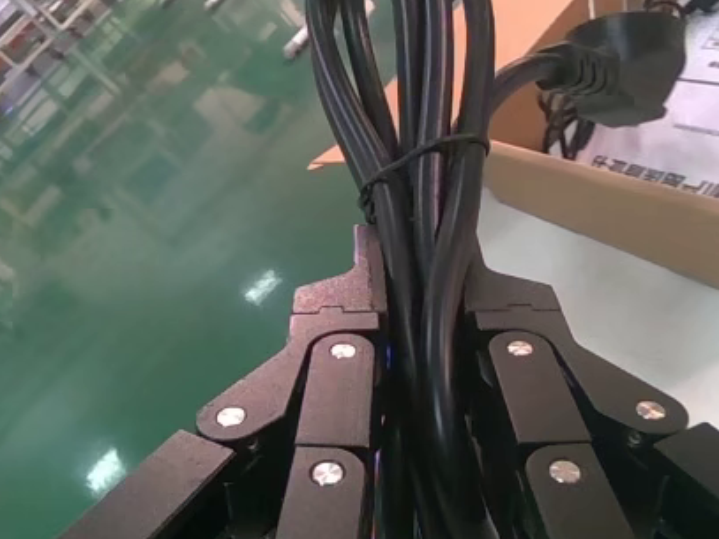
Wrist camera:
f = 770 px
Prompt: Identify the one closer to the camera: point (416, 76) or point (186, 341).
Response: point (416, 76)

Prompt: From the camera, how far is point (460, 281)?
Response: 0.139 meters

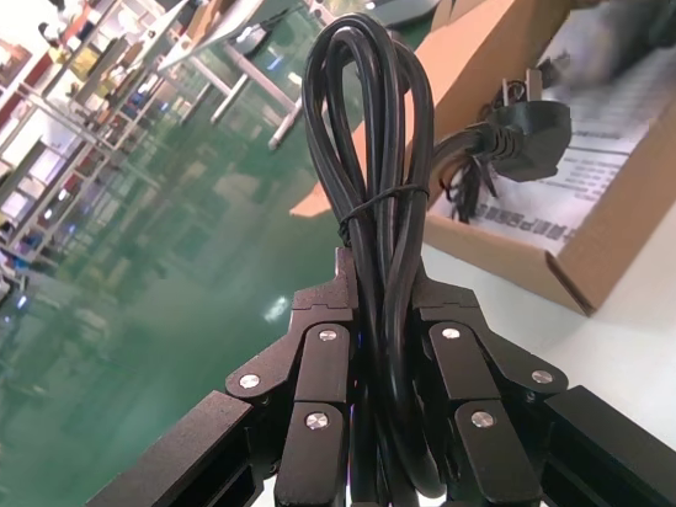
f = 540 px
Prompt: Identify the one closer to the camera: point (595, 5) or point (212, 95).
Response: point (595, 5)

Prompt: From the camera, how far is point (95, 435)?
Response: 2.566 meters

